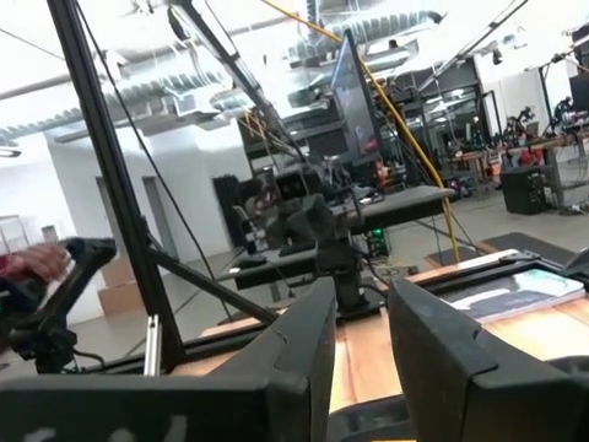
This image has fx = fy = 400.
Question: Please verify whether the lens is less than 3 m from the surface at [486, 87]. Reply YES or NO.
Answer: NO

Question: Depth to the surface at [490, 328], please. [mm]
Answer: 537 mm

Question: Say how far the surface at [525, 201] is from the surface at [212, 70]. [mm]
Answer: 3217 mm

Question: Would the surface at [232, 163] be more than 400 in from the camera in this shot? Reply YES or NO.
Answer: NO

